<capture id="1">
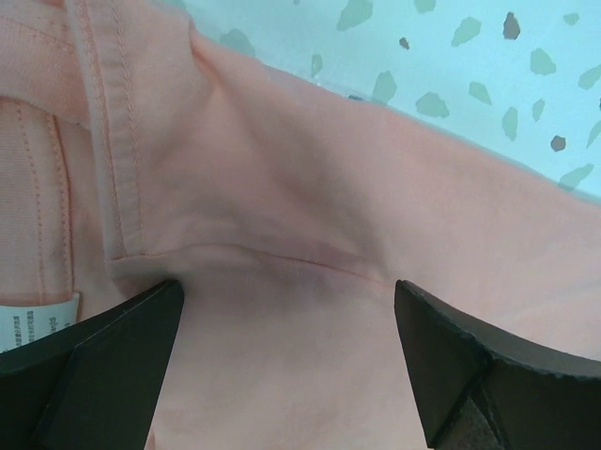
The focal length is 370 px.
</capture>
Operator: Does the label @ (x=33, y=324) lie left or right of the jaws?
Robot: left
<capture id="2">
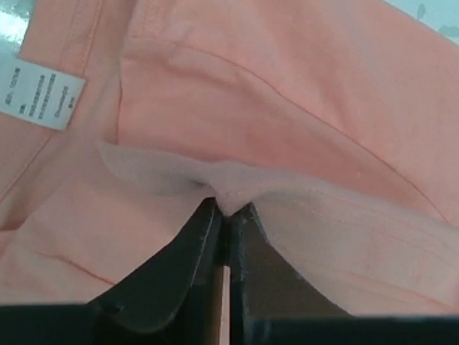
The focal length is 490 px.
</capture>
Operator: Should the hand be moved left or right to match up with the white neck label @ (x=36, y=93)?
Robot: left
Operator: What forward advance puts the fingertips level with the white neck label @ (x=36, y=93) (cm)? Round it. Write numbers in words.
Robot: eight centimetres
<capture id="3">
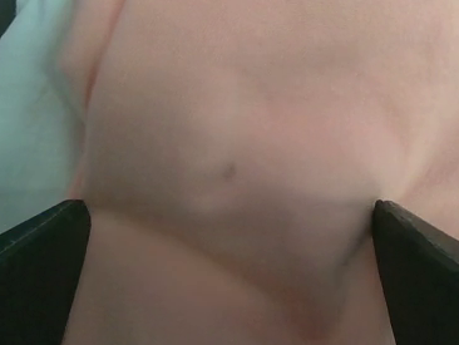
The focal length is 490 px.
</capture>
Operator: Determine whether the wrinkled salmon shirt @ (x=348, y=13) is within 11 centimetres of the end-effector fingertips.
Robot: yes
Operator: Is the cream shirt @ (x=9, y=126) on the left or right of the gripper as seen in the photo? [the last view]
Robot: left
